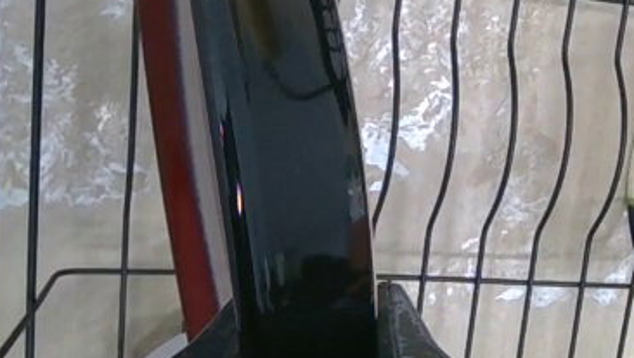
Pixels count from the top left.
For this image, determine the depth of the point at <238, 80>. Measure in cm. 10.7 centimetres
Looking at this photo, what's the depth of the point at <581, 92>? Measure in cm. 35.2 centimetres
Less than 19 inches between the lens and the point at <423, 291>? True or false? true
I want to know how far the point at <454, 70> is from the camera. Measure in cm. 33.9 centimetres
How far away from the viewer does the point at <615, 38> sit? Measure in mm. 350 millimetres
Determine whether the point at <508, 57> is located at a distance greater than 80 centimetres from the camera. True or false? false
